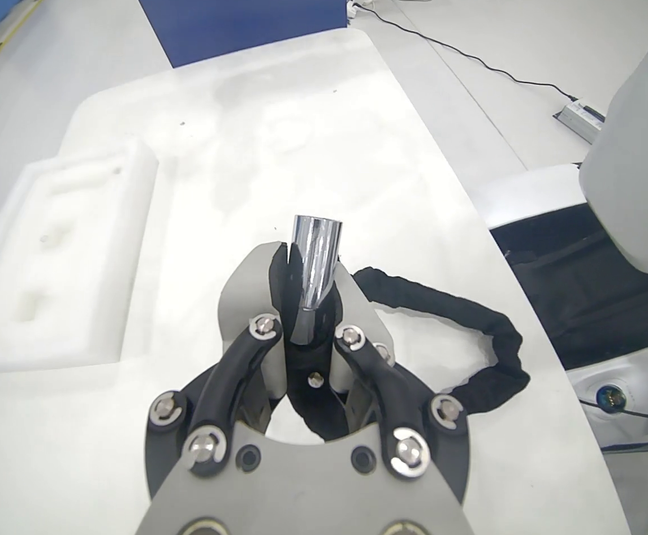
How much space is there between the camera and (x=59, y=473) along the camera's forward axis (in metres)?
0.22

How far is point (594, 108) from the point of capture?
1118mm

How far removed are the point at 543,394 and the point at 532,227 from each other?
20.02 inches

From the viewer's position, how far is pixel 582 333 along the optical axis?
1.766 ft

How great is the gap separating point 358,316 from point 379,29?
2.18 metres

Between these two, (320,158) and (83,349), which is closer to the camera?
(83,349)

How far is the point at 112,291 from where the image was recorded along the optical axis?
0.894 ft

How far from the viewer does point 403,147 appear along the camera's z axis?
0.36m

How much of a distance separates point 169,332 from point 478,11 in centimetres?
251.1

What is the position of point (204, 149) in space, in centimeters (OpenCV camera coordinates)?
(-18.0, -17.9, 39.5)

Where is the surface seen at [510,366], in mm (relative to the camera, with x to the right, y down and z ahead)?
(152, 81, 222)

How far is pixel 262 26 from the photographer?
21.01 inches

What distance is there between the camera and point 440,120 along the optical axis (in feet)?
4.10

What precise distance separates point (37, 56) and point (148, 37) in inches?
49.48

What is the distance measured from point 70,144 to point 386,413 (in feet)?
2.11

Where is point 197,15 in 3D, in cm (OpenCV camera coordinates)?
(-25.3, -50.6, 49.7)

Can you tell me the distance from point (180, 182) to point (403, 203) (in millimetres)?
303

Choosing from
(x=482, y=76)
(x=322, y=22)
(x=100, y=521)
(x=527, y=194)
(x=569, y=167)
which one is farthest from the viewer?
(x=482, y=76)

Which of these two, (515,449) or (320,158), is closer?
(515,449)

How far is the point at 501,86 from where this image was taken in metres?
1.33

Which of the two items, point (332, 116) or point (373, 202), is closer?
point (373, 202)

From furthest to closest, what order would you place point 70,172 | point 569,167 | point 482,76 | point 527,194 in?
point 482,76 > point 569,167 > point 527,194 > point 70,172

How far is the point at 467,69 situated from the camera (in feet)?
4.60
